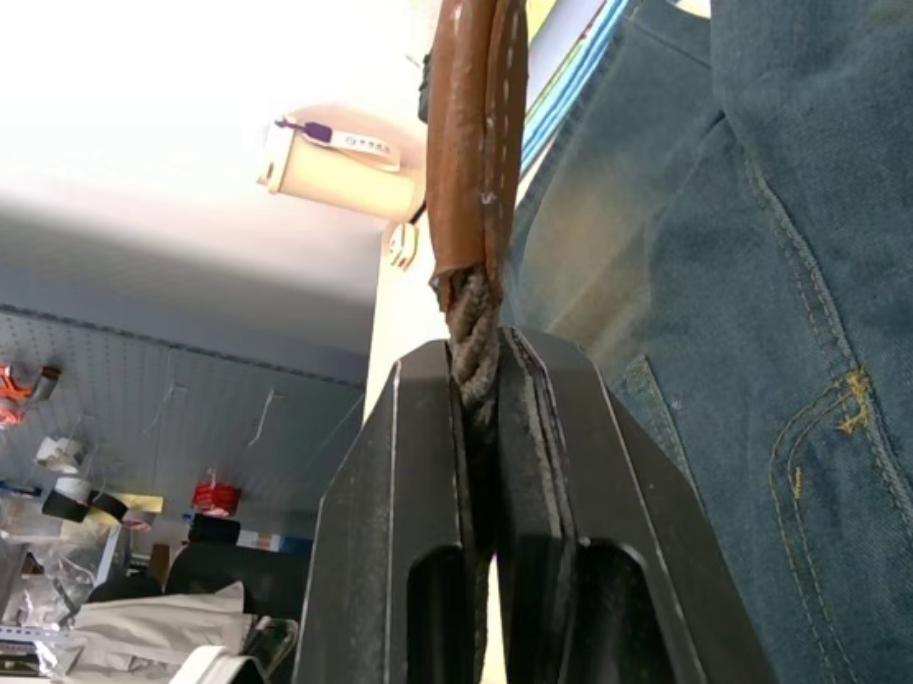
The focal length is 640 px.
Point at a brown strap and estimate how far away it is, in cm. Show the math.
Position in the image: (479, 43)
Edges: (430, 125), (522, 129)
Span in pixels = sqrt((522 - 430)**2 + (129 - 125)**2) = 92 px
Real span ~ 1.1 cm
Distance = focal length * real span / span in pixels = 640 * 1.1 / 92 = 7.7 cm
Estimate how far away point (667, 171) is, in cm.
32.5
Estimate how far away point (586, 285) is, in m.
0.380
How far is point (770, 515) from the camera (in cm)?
21.9
